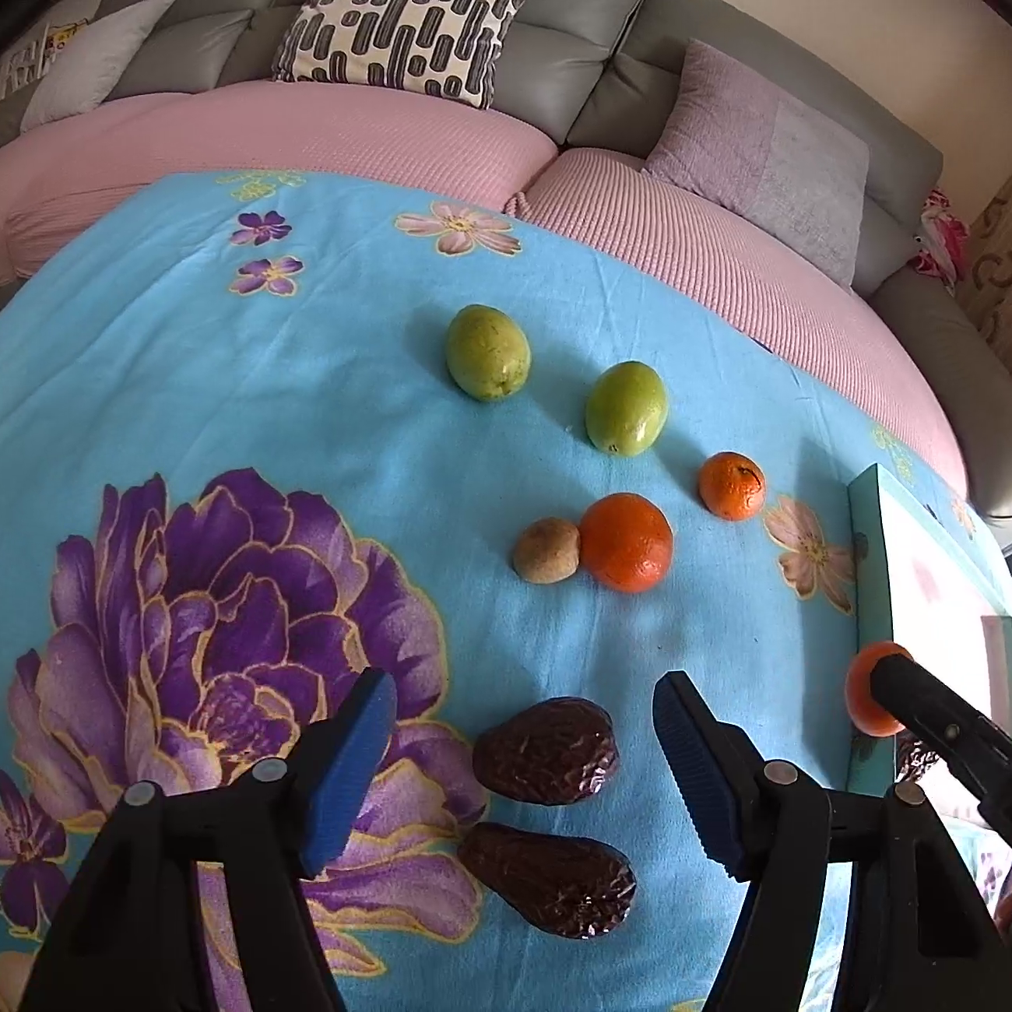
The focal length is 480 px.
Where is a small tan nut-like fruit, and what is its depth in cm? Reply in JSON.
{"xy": [549, 546], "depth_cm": 16.8}
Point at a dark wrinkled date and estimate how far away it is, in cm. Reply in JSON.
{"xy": [574, 887], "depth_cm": 11.0}
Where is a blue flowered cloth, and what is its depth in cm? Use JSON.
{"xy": [207, 479], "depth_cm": 14.7}
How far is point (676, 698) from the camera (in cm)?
10.4
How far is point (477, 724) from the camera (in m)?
0.146
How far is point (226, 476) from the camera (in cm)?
15.2
